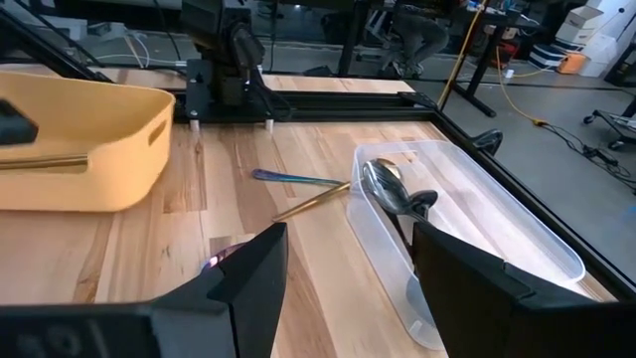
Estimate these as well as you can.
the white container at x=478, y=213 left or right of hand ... Right
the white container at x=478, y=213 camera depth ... 0.416 m
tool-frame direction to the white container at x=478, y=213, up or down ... Down
